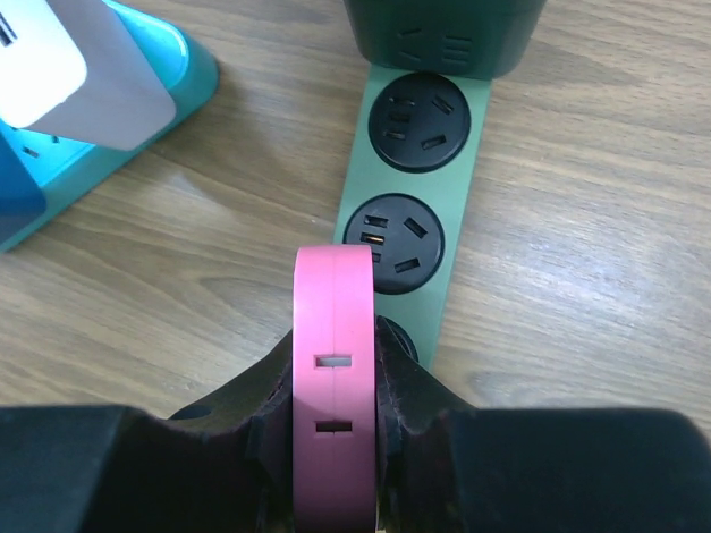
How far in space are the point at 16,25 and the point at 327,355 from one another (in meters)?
0.126

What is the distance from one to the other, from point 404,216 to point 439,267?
22mm

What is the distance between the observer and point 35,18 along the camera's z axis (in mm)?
124

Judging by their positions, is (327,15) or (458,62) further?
(327,15)

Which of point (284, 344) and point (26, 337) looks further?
point (26, 337)

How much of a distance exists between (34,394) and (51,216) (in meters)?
0.088

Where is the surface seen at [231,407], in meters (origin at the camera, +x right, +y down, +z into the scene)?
(-0.022, 0.025, 0.079)

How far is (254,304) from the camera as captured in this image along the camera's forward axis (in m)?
0.200

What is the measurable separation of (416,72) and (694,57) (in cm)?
11.1

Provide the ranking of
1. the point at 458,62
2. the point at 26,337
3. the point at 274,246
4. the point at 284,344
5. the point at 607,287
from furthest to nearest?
the point at 26,337, the point at 274,246, the point at 607,287, the point at 458,62, the point at 284,344

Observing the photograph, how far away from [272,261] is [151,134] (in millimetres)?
71

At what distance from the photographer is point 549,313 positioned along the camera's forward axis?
17.8 cm

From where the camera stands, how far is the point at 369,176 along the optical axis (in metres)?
0.165

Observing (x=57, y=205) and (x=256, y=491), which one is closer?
(x=256, y=491)

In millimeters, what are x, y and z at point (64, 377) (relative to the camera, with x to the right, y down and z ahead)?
(-141, 54, 215)

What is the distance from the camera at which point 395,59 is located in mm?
154

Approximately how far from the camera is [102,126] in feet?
0.507

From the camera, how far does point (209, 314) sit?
20.4 centimetres

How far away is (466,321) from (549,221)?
0.052m

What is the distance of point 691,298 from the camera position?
169mm

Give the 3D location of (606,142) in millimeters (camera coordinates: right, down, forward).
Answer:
(100, -50, 178)

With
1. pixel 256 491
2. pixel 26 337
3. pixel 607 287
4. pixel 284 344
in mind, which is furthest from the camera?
pixel 26 337

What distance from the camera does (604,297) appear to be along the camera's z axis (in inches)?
6.89
